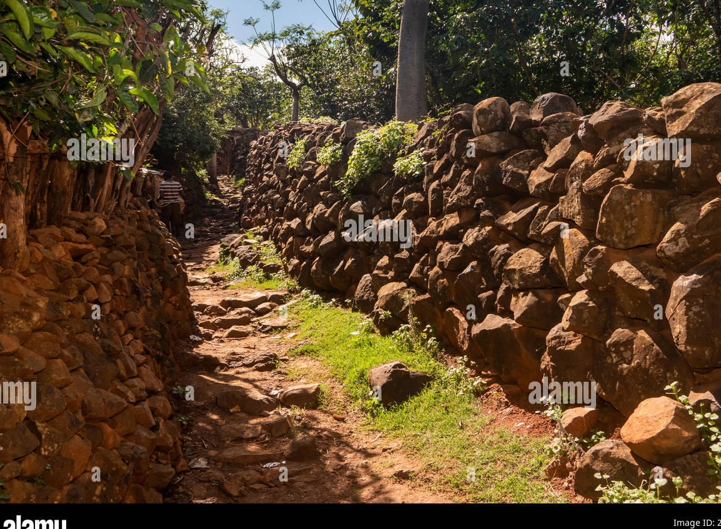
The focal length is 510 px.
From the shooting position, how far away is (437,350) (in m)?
6.16

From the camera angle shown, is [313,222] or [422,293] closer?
[422,293]

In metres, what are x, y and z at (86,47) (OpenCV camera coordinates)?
(-1.58, -1.25, 3.00)

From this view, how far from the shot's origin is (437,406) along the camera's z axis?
17.1 feet

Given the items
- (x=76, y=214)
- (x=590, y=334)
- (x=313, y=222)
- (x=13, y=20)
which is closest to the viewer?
(x=13, y=20)

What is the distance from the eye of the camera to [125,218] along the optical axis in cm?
628

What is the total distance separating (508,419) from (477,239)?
198 cm

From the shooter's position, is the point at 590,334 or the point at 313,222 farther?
the point at 313,222

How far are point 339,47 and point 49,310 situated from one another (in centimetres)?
1494

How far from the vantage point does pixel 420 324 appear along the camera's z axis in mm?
6542

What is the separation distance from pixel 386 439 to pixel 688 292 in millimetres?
2968

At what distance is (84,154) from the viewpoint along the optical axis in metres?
4.89

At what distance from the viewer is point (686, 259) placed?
3.49m

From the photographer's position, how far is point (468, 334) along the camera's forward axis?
5.66m

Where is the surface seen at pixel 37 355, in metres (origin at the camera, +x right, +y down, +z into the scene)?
(-2.06, 0.59, 3.35)

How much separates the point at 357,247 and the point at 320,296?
1.20 m

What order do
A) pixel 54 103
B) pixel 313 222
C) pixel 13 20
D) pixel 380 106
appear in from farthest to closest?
1. pixel 380 106
2. pixel 313 222
3. pixel 54 103
4. pixel 13 20

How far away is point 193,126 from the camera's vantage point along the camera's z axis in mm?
17942

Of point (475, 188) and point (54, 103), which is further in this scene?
point (475, 188)

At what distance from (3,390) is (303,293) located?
6430 mm

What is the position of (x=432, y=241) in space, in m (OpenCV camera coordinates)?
(0.92, -0.30, 6.55)

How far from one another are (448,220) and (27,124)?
4325 mm

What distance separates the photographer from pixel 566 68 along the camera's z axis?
859 centimetres
